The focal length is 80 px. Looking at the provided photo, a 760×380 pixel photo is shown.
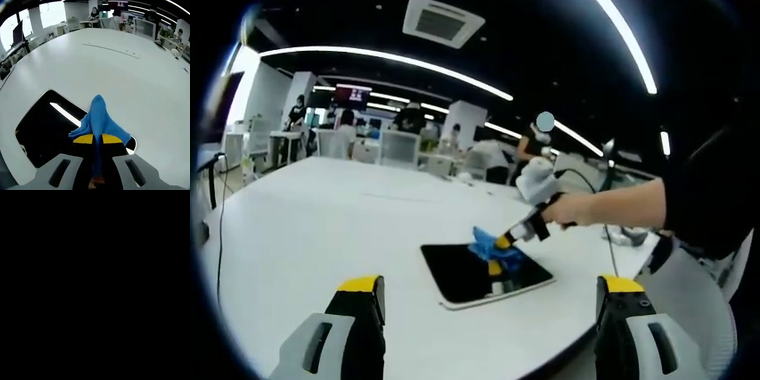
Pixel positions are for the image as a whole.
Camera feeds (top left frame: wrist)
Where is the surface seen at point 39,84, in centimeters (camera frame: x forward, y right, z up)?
(21.2, -16.8, 3.2)

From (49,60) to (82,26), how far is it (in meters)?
3.60

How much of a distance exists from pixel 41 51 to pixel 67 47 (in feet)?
0.70

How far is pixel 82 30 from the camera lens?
743 millimetres

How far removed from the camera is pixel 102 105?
0.414 ft

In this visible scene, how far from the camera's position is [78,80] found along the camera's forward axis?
0.693 feet

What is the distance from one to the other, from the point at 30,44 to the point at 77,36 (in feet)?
5.20

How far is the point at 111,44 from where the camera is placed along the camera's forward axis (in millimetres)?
377

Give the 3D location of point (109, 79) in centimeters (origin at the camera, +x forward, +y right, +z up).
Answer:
(21.1, 3.8, 4.0)

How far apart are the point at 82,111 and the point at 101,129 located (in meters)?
0.06

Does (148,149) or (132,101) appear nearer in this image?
(148,149)

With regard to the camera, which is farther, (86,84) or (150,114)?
(86,84)

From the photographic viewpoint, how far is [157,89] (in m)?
0.19

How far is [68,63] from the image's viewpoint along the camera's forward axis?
268mm

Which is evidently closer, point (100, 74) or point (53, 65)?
point (100, 74)

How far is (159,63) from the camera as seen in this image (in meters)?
0.28

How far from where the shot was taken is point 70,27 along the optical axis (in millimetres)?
2350
